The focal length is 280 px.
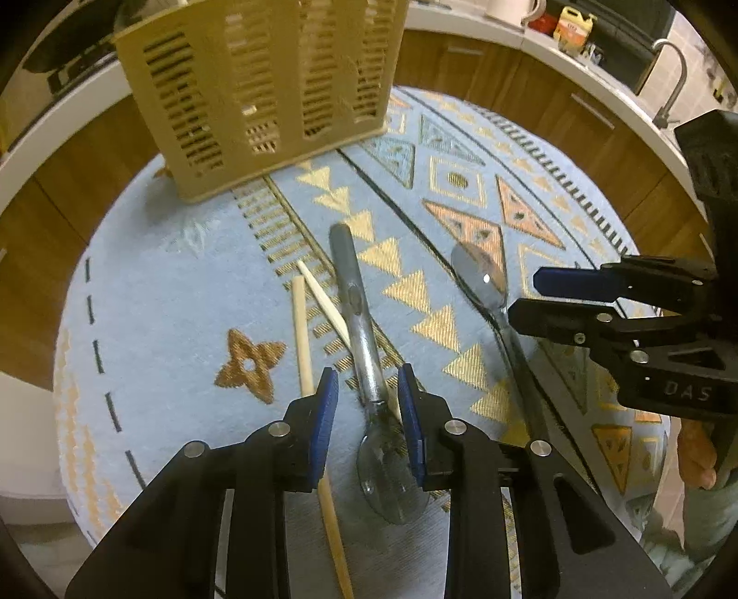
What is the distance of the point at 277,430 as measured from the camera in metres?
0.076

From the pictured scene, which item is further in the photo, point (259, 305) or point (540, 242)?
point (540, 242)

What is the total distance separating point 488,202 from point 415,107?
0.146 metres

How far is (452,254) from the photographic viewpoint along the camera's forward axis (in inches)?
6.86

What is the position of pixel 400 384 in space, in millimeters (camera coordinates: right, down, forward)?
(13, 31, 110)

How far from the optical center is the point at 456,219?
18.6cm

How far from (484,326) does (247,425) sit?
0.142m

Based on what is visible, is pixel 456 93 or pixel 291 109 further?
pixel 456 93

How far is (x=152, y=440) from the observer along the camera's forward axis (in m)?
0.112

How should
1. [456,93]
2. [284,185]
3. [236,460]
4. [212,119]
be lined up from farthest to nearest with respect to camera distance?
[456,93] → [284,185] → [212,119] → [236,460]

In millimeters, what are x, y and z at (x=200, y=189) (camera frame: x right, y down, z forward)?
(-122, -84, 167)

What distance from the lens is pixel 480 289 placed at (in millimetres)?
167

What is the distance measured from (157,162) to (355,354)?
10.39 inches

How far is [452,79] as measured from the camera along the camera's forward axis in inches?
19.29

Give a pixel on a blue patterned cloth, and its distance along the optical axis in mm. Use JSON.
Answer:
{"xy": [185, 286], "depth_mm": 149}

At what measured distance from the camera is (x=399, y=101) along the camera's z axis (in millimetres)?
247

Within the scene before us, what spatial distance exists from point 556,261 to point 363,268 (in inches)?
5.97

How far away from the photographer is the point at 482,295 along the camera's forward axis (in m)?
0.165
